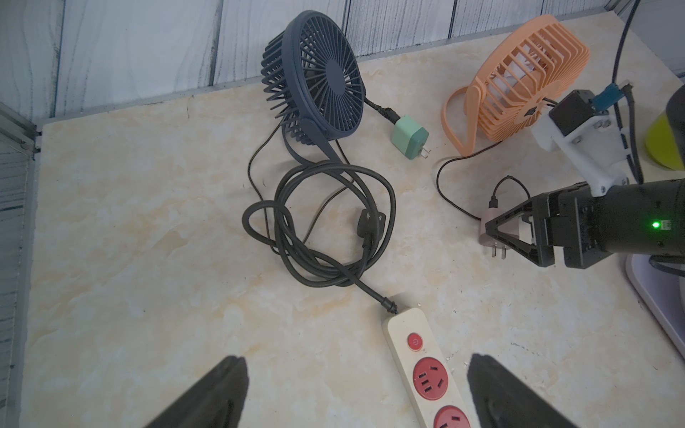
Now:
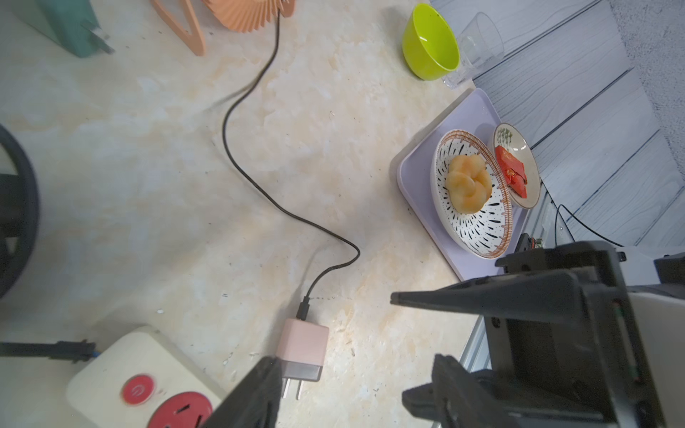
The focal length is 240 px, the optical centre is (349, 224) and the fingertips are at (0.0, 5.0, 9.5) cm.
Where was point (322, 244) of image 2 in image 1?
[533, 303]
